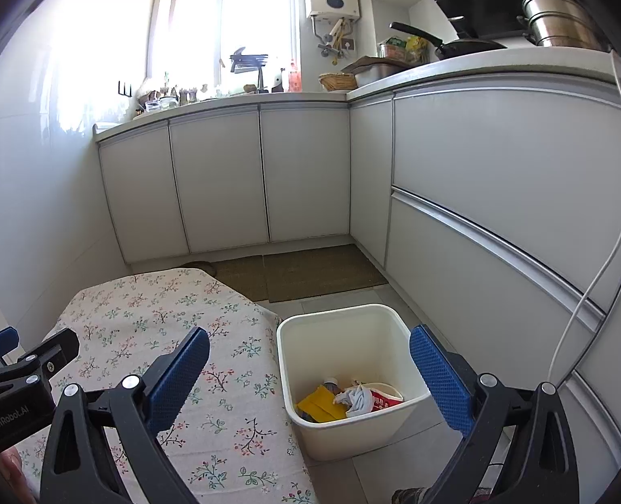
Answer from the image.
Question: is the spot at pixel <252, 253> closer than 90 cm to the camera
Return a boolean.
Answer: false

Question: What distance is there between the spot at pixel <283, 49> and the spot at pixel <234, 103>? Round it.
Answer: about 84 cm

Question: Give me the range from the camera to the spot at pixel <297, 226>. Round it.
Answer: about 119 cm

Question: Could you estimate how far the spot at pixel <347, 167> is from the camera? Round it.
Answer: about 111 cm

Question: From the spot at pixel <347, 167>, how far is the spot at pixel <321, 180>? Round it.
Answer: about 14 cm

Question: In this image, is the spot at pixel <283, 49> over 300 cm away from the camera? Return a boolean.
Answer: false

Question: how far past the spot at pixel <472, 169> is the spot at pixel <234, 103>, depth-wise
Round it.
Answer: about 44 cm

